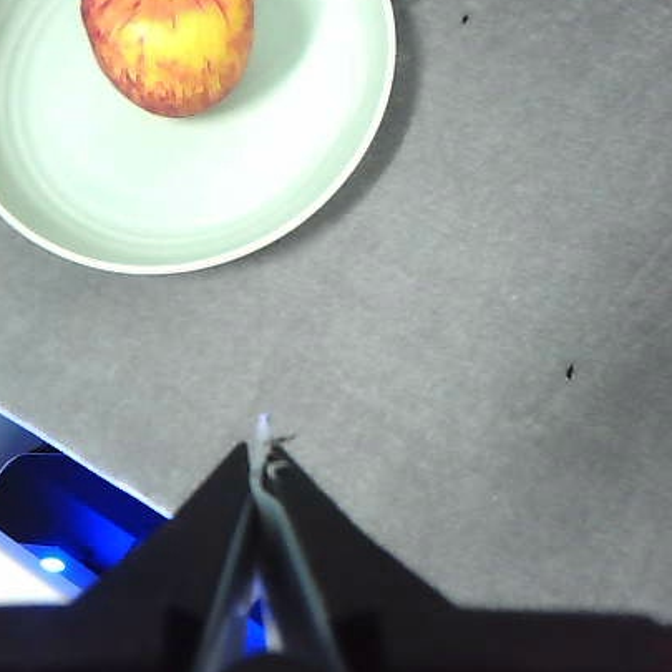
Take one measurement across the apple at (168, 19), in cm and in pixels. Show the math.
True size ≈ 6.6 cm
Endpoints: (83, 19), (253, 19)
Size in the image = 253 - 83 = 170 px
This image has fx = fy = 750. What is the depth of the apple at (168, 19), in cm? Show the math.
Distance from the camera = focal length * true size / size in the image = 750 * 6.6 / 170 = 29.1 cm
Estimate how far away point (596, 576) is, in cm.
28.3
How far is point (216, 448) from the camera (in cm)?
31.3
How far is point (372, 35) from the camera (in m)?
0.33
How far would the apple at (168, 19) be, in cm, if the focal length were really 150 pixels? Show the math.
Distance from the camera = focal length * true size / size in the image = 150 * 6.6 / 170 = 5.8 cm
